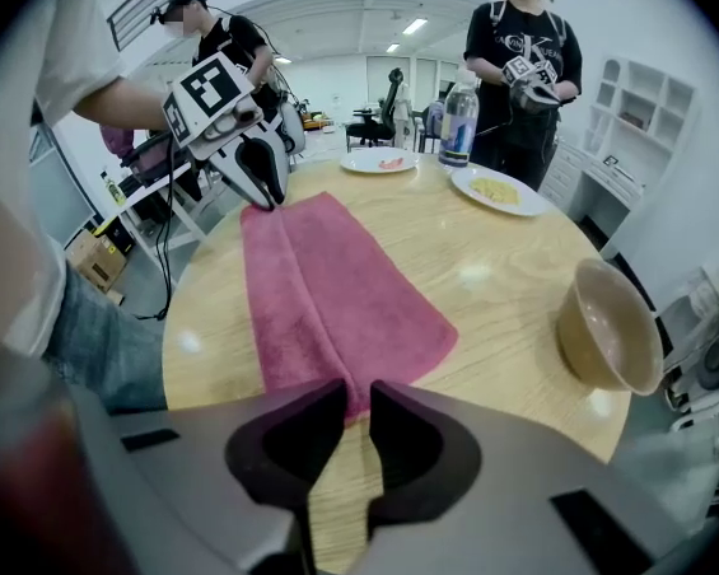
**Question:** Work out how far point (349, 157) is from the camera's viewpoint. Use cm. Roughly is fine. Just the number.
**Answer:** 36

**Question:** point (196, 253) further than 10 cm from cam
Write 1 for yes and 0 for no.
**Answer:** 1

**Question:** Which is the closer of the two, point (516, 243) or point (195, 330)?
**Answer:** point (195, 330)

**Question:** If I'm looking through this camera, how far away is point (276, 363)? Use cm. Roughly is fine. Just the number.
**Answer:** 13

